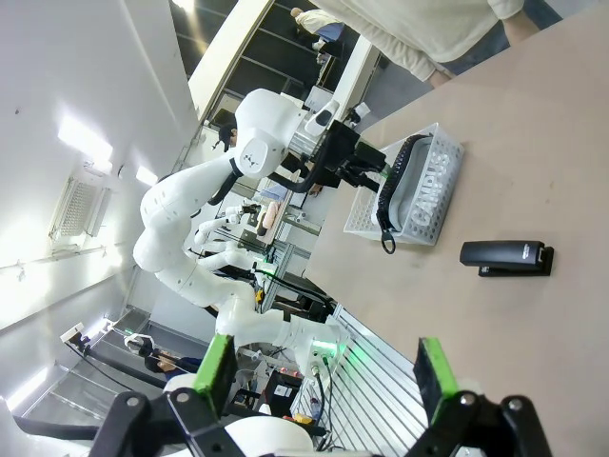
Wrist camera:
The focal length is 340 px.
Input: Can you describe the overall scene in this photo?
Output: The view is tilted sideways and shows white robot arms in a bright indoor workspace, with one arm's black gripper reaching toward a white basket on a light brown tabletop. A black object lies on the table near the basket, and green-tipped gripper fingers show at the edge of the view. A person in a light top stands by the table, and other people and equipment are in the background.
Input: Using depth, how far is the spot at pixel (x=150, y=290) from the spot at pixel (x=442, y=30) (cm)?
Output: 560.8
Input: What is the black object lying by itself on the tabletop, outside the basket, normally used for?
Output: It looks like a stapler, which is used to fasten sheets of paper together.
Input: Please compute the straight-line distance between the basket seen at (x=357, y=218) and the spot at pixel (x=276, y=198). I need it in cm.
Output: 187.5
